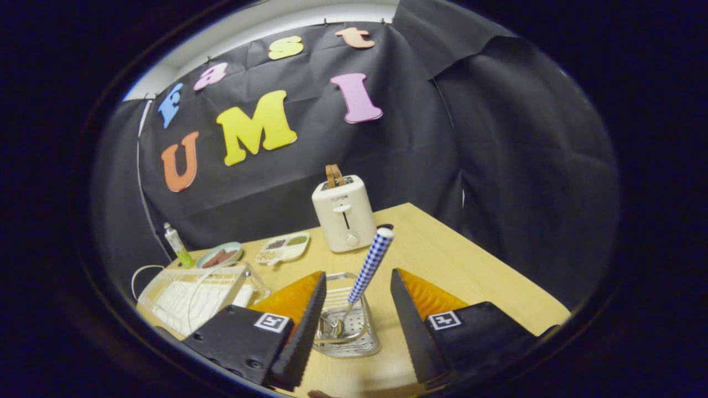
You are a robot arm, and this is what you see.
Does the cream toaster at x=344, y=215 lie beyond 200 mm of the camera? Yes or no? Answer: yes
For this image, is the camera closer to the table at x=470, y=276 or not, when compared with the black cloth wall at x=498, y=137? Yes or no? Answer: yes
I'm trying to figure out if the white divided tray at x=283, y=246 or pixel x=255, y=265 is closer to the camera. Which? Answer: pixel x=255, y=265
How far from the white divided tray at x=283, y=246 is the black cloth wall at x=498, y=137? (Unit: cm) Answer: 86.2 cm
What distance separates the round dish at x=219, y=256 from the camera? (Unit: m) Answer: 0.454 m
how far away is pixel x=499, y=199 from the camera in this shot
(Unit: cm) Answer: 55.2 cm
